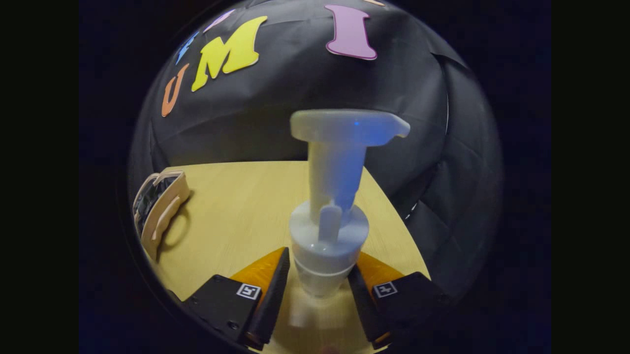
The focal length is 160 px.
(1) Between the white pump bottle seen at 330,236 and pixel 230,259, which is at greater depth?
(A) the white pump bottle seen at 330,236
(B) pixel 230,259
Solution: (B) pixel 230,259
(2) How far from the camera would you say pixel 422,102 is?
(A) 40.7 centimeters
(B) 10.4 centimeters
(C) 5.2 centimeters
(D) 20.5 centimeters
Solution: (A) 40.7 centimeters
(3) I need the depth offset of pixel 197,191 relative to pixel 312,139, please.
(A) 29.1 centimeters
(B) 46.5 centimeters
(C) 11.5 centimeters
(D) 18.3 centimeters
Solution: (A) 29.1 centimeters
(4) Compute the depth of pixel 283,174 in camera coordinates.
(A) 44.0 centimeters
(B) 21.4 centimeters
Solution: (A) 44.0 centimeters
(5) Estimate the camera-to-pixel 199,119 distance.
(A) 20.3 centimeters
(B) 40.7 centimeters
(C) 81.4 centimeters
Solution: (B) 40.7 centimeters
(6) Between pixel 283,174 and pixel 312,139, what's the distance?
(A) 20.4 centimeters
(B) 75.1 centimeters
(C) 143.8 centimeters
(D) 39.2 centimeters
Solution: (D) 39.2 centimeters
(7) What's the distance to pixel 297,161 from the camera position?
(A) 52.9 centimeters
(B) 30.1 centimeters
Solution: (A) 52.9 centimeters
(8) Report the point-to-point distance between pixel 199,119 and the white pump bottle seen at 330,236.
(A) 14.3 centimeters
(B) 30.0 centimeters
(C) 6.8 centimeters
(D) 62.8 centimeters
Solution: (D) 62.8 centimeters
